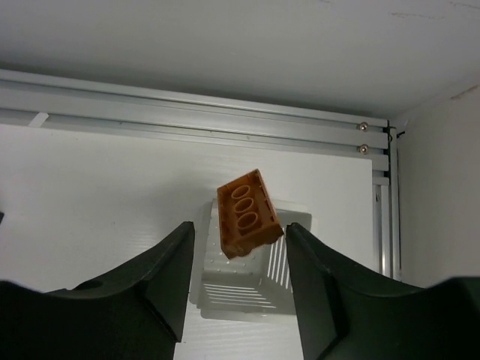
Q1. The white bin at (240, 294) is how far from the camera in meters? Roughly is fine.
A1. 0.26 metres

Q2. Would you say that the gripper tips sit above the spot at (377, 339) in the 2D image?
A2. yes

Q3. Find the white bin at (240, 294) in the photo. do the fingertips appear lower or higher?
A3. higher

